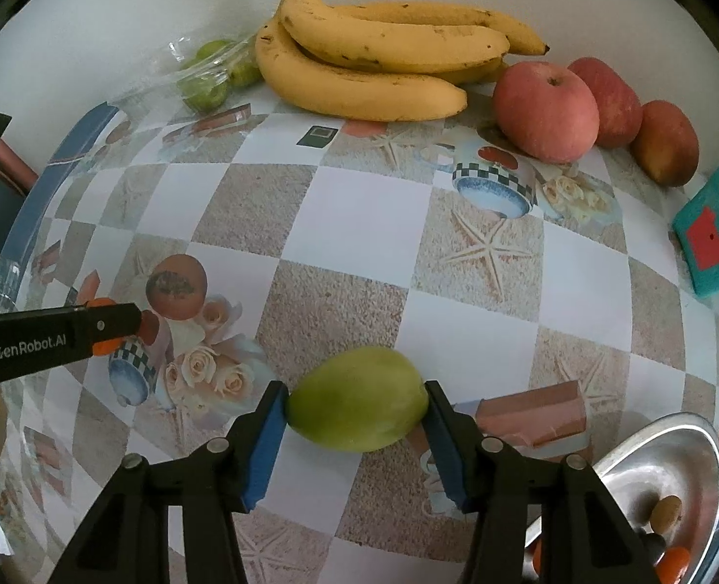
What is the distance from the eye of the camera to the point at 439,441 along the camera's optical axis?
0.09 metres

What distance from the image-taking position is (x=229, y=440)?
0.08 meters

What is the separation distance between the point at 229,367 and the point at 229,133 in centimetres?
18.0

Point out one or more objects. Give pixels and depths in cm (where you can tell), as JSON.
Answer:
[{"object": "green mango", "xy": [358, 398], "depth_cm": 9.8}, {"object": "teal sponge", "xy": [710, 229]}, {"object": "metal bowl", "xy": [696, 445]}]

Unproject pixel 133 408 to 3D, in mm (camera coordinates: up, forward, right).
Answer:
(-68, 135, -137)

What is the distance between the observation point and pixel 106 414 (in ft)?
0.44

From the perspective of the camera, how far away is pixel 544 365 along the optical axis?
0.12m

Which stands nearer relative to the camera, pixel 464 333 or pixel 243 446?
pixel 243 446

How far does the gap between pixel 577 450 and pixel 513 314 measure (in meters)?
0.08

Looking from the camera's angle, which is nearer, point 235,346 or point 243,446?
point 243,446

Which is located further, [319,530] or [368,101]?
[368,101]

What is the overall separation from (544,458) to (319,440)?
106 mm

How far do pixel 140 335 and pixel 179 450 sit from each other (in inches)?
2.95

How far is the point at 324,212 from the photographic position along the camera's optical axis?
0.520ft

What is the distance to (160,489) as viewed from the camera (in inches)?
2.19

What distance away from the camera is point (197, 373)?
0.14 m

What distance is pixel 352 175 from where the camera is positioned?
0.17m

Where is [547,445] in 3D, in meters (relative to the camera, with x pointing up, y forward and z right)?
(-0.070, 0.108, 0.090)
